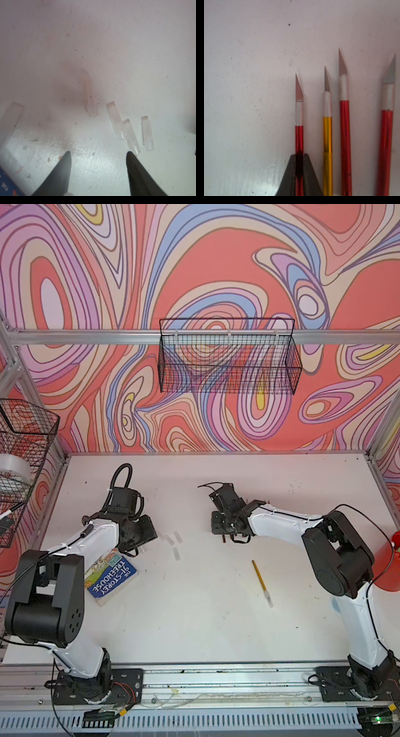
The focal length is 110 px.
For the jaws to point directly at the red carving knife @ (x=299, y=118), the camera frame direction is up.
